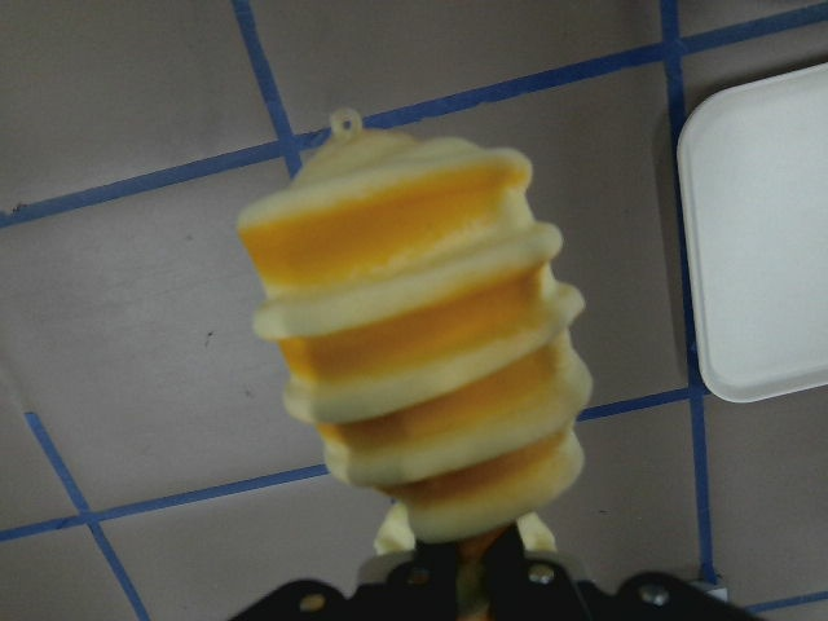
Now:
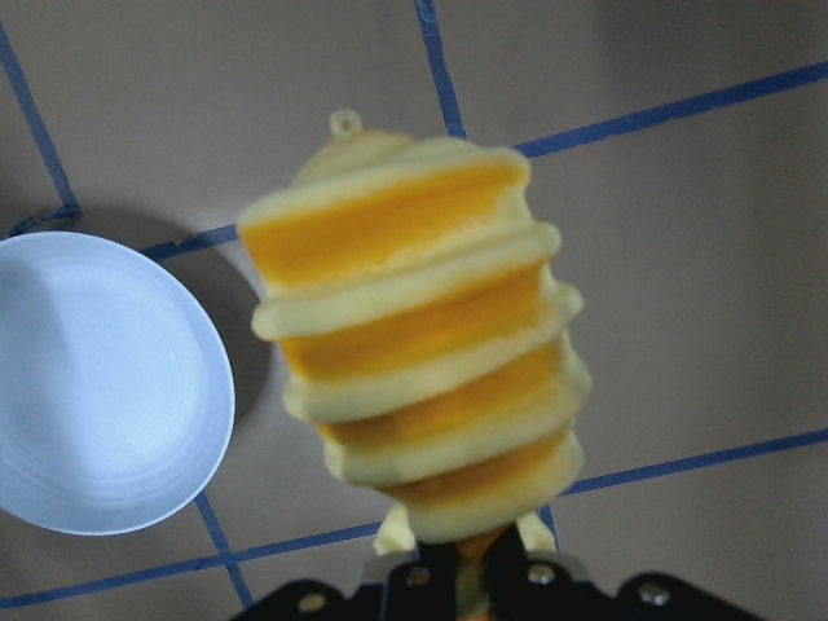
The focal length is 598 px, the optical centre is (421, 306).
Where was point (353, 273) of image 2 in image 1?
moved
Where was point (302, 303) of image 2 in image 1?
moved
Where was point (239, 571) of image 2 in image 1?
[103, 531]
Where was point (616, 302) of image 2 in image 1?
hidden
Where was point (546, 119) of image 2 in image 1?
[364, 100]
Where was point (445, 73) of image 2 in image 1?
[261, 51]
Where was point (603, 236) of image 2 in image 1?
hidden
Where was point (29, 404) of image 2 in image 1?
out of view
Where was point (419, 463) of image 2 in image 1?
moved
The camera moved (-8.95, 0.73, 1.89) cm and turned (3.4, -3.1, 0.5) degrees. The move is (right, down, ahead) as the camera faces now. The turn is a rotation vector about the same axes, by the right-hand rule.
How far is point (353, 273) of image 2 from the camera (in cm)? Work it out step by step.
In image 1: it moved, so can't triangulate
Depth by eye ≈ 11.2 cm
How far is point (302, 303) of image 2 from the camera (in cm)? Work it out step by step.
In image 1: it moved, so can't triangulate
Depth by eye ≈ 11.2 cm
